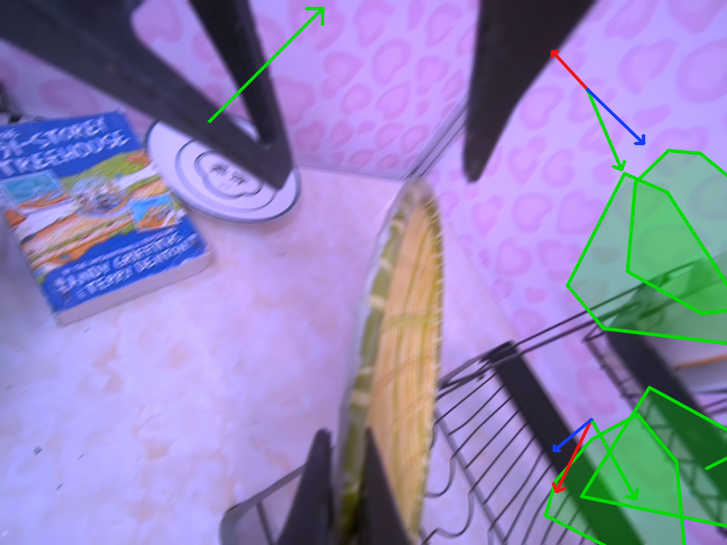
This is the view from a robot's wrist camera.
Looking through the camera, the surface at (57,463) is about 0.197 m away.
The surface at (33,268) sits 0.226 m from the camera.
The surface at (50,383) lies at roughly 0.215 m from the camera.
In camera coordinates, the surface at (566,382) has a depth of 0.584 m.
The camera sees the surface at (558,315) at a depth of 0.589 m.
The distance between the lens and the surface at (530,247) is 0.619 m.
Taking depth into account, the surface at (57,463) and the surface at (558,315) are 0.693 m apart.
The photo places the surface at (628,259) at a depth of 0.516 m.
